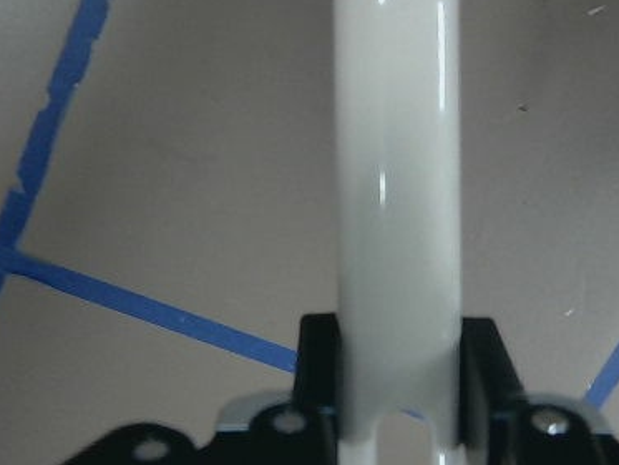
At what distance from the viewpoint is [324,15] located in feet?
0.864

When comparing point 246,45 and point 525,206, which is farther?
point 525,206

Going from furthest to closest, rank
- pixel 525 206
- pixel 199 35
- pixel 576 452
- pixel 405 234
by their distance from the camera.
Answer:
pixel 525 206
pixel 199 35
pixel 405 234
pixel 576 452

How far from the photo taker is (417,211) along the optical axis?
0.142 meters

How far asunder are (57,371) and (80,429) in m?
0.027

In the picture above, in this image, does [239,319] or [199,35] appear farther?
[239,319]

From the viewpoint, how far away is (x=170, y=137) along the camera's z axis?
10.90 inches

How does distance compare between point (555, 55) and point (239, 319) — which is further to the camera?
point (239, 319)

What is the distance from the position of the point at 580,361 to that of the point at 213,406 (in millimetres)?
150

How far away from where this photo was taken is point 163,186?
0.284 m

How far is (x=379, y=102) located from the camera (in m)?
0.139

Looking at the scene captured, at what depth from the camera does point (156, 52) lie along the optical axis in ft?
0.871

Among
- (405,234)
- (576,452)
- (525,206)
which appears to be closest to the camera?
(576,452)

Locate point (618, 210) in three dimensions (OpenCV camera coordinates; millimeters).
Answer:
(119, -9, 295)

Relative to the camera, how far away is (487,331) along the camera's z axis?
0.486 feet

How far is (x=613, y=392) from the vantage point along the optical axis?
325 mm

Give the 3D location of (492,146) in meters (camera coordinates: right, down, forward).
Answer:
(0.068, -0.032, 0.283)

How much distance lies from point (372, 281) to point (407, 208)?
0.015 m

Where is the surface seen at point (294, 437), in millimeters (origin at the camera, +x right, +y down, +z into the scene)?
(-2, 28, 110)

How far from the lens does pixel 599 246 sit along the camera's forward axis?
0.985 ft

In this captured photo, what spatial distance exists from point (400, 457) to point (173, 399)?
0.153 metres

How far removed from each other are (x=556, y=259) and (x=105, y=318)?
0.176 m

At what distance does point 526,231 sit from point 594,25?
0.081 metres
